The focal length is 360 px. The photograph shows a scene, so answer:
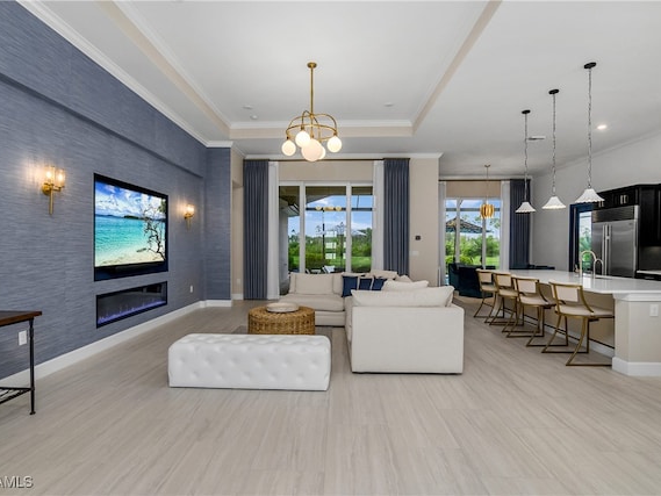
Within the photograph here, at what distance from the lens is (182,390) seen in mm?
3026

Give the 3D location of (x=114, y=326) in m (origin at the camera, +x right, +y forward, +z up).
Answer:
(-2.63, 4.34, -0.96)

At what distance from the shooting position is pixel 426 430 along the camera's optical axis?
2.43 metres

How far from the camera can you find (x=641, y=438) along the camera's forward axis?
2372mm

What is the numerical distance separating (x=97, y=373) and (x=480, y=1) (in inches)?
193

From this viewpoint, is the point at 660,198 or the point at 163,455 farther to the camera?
the point at 660,198

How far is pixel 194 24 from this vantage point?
3573mm

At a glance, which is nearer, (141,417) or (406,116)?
(141,417)

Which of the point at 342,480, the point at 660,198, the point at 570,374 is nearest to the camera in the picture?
the point at 342,480

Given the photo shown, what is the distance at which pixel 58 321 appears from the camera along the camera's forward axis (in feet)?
11.4

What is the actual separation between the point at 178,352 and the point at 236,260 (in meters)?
5.06

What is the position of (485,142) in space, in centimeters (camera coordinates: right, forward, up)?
(292, 687, 200)

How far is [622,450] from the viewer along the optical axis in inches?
87.8

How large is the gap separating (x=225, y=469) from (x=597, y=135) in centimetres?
761

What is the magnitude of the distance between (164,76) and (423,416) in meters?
4.46

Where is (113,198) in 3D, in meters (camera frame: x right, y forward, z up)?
(-2.60, 4.26, 0.60)

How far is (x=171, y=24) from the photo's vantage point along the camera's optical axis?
3.58 meters

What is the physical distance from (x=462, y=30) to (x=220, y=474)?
169 inches

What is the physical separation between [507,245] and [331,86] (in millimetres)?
7451

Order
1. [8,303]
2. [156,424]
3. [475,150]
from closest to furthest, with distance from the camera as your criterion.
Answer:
[156,424]
[8,303]
[475,150]

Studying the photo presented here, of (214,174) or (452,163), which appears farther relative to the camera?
(452,163)

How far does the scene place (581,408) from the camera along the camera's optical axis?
2.81 m

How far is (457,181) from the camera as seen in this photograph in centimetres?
1020
